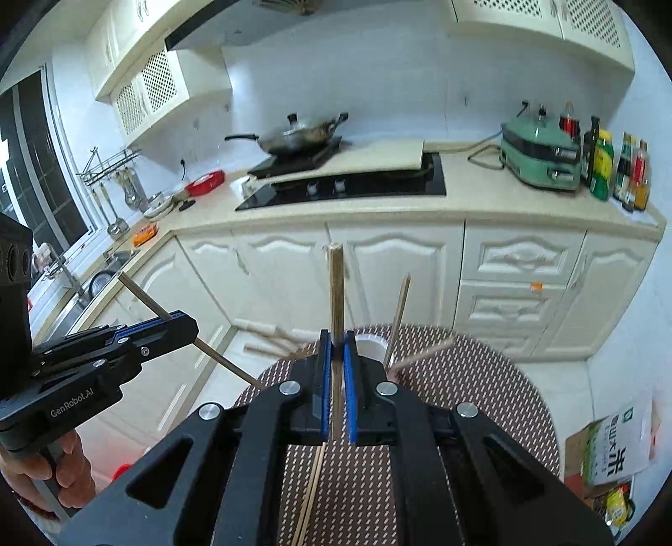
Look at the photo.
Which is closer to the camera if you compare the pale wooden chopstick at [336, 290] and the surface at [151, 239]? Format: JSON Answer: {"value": "pale wooden chopstick at [336, 290]"}
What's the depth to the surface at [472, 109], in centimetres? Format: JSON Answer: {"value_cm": 80.6}
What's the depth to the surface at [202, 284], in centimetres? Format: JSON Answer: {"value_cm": 124.8}
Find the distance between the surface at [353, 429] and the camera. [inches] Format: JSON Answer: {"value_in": 2.6}
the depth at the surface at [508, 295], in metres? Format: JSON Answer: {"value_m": 0.707}
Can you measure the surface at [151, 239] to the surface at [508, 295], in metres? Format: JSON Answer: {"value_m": 1.504}
